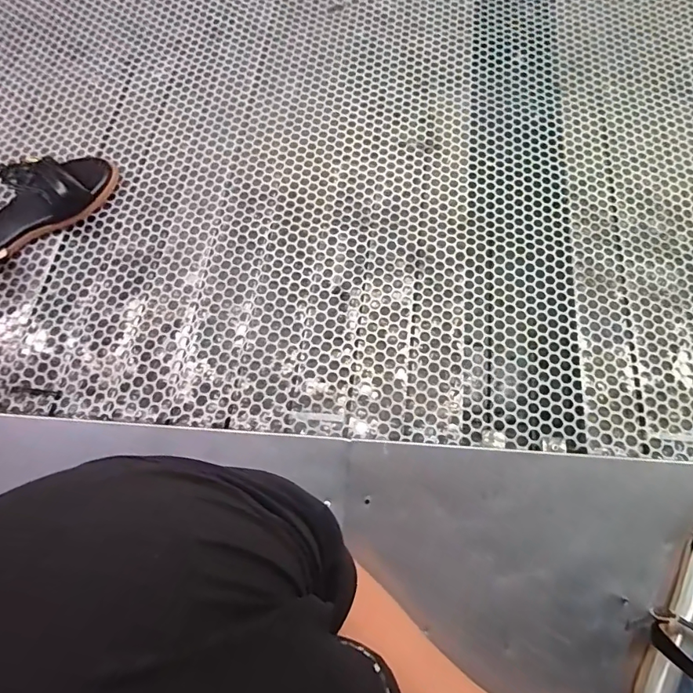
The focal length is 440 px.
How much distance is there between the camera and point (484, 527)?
1.405 ft

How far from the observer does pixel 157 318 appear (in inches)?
22.47

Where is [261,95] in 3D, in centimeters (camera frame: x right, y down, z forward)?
(-12.4, -38.3, 67.9)

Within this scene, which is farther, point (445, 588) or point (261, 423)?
point (261, 423)

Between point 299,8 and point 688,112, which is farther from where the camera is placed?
point 299,8

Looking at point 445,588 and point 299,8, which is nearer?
point 445,588

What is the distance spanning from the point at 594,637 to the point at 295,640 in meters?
0.312

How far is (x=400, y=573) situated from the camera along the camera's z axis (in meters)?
0.420

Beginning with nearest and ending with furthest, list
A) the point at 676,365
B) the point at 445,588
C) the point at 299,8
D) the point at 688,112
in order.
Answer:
the point at 445,588
the point at 676,365
the point at 688,112
the point at 299,8

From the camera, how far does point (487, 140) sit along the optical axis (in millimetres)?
610

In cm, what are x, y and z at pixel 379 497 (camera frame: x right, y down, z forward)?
(3.5, 14.7, 43.7)

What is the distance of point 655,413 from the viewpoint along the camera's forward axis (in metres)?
0.460

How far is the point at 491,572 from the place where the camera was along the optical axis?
1.362ft

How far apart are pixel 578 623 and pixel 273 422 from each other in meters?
0.353

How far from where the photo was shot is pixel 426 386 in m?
0.505

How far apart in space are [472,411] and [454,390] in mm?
31

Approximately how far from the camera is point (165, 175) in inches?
25.43

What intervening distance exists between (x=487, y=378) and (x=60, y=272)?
55.2cm

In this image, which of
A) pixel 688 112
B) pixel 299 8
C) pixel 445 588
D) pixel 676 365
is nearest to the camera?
pixel 445 588

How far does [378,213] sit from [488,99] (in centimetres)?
26.1

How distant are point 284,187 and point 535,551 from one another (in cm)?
53.5

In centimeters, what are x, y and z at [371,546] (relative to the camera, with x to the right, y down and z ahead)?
(2.8, 18.9, 42.8)

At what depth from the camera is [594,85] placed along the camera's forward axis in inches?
24.50
